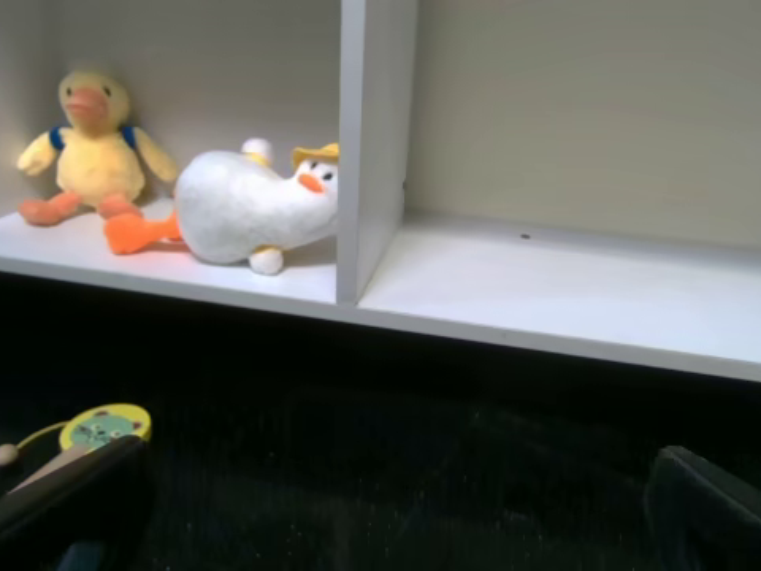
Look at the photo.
(1) Tell me the sideways distance I'd have to cover to line up with the plush duck at pixel (251, 214). Give it in inches. Answer in a sentence.
Solution: The lateral shift required before the jaws line up with the plush duck at pixel (251, 214) is 4.0 in left.
(2) Looking down the gripper's axis, how far ahead of the tips is the plush duck at pixel (251, 214) in inches? Answer in a sentence.
Solution: In the gripper's forward direction, the gap from the tips to the plush duck at pixel (251, 214) measures 9.6 in.
